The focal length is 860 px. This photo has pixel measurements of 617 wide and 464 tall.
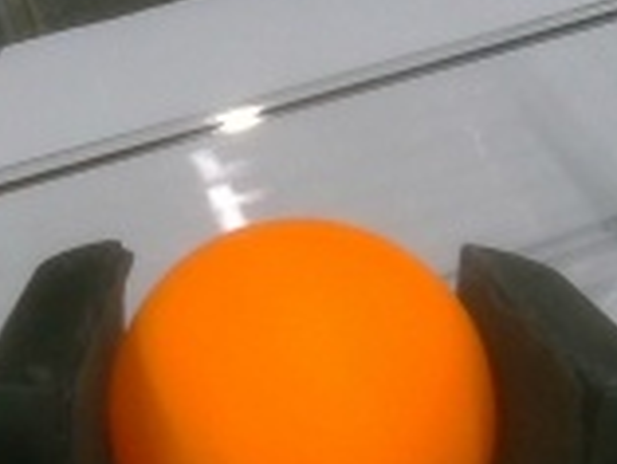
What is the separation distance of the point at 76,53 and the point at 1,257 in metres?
0.078

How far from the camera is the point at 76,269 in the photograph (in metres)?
0.091

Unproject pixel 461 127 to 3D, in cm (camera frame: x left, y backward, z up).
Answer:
(-3.9, -22.8, 2.7)

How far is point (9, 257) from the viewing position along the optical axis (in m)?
0.194

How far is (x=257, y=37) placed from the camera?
0.254m

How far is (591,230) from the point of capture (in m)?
0.214

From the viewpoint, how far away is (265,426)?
2.94 inches

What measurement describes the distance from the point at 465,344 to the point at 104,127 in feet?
0.541

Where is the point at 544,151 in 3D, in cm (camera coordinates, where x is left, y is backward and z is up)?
(-5.8, -22.4, 2.0)

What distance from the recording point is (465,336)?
8.7cm

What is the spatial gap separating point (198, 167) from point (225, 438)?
14.3cm

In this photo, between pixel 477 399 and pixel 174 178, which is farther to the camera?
pixel 174 178

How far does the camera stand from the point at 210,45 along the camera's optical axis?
25.0 centimetres

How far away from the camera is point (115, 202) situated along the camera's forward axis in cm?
20.5

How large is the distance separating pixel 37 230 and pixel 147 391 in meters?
0.130

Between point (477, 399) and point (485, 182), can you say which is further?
point (485, 182)

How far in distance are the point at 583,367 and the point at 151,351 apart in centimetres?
3.8

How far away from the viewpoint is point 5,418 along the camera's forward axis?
68 millimetres

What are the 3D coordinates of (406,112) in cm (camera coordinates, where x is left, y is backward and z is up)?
(-2.5, -22.9, 3.1)

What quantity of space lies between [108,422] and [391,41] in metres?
0.196
